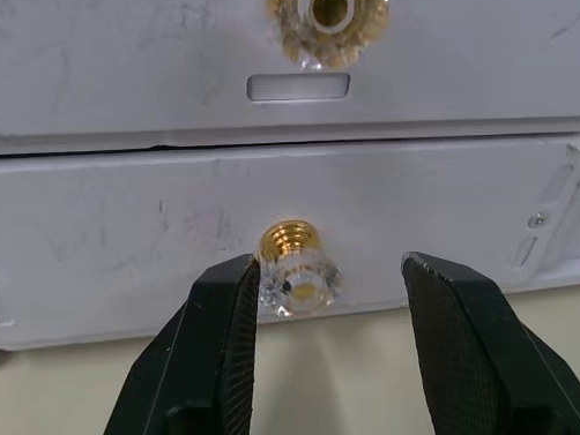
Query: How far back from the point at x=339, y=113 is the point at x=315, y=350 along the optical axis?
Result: Close to 3.7cm.
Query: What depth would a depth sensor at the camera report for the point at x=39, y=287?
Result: It's about 10.5cm away.
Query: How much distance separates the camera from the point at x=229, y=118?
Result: Depth: 8.8cm.
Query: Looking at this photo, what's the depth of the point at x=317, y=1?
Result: Looks like 7.7cm.
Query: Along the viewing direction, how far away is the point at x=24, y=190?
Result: Roughly 9.0cm from the viewpoint.
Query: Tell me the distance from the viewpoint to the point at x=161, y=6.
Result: 7.6cm or so.
